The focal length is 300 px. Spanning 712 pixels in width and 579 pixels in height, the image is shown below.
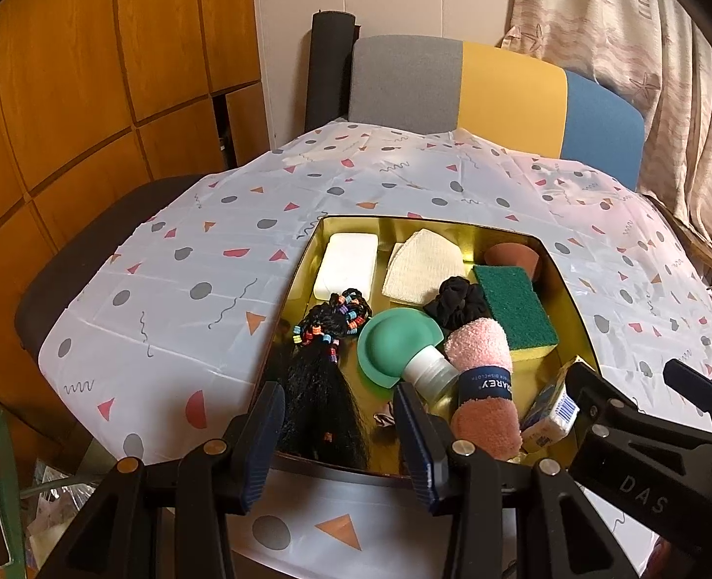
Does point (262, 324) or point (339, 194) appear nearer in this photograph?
point (262, 324)

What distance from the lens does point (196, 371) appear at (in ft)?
0.83

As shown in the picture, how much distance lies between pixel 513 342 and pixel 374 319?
12.6 cm

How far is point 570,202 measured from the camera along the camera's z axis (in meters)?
0.60

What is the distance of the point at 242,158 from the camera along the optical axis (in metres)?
1.16

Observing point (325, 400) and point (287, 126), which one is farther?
point (287, 126)

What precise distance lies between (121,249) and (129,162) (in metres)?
0.44

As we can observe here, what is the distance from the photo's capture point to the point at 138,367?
25.0 cm

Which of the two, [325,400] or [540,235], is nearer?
[325,400]

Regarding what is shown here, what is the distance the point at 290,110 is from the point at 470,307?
1384 mm

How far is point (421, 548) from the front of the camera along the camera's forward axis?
14.9 cm

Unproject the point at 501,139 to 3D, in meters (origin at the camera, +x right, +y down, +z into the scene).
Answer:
(0.488, -0.505, 0.838)

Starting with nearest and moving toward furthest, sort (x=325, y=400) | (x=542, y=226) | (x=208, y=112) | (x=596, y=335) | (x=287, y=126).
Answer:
(x=325, y=400)
(x=596, y=335)
(x=542, y=226)
(x=208, y=112)
(x=287, y=126)

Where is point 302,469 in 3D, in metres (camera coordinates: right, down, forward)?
(-0.035, 0.119, 0.172)

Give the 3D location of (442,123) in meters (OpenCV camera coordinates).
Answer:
(0.293, -0.549, 0.867)

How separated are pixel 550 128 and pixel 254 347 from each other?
107.1cm

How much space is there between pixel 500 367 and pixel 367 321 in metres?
0.13

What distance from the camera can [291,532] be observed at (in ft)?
0.52

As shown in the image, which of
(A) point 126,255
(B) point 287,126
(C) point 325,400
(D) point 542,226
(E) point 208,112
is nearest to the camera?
(C) point 325,400

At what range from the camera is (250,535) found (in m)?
0.15

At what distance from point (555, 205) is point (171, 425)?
82.7 centimetres

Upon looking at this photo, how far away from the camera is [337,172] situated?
56.4 cm

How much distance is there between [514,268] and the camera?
0.30m
